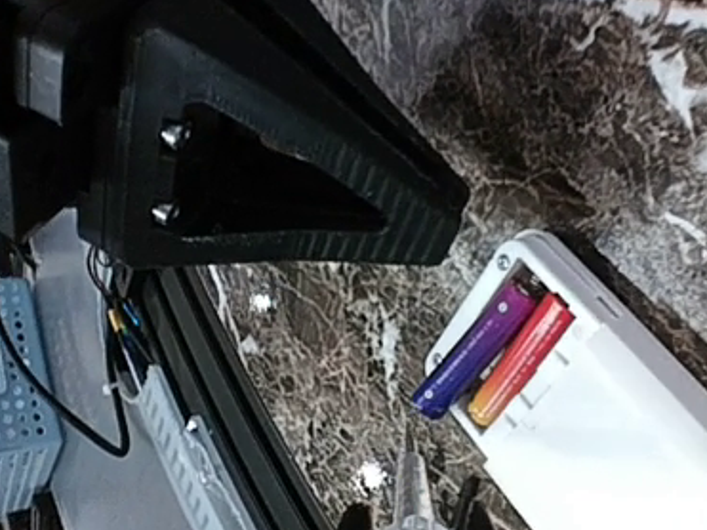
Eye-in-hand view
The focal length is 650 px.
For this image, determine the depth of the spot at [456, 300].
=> Depth: 7.4 in.
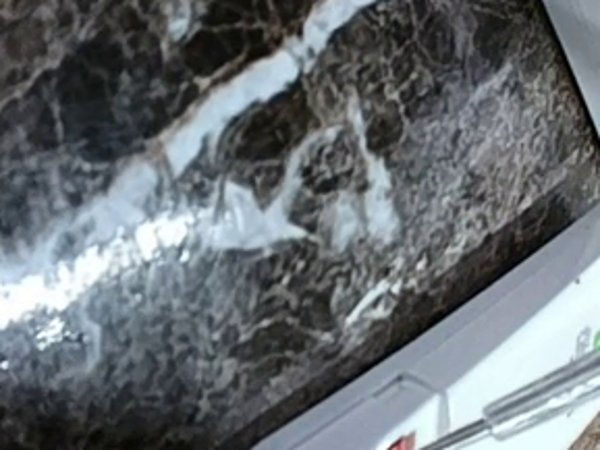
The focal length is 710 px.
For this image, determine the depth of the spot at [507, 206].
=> Depth: 6.0 in.
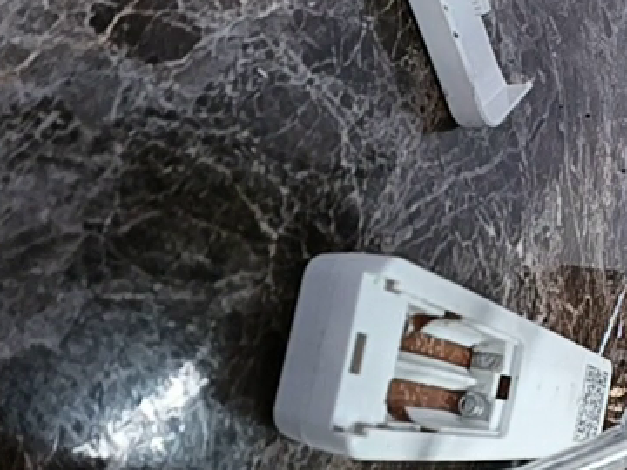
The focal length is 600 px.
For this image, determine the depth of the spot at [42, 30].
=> Depth: 3.0 in.
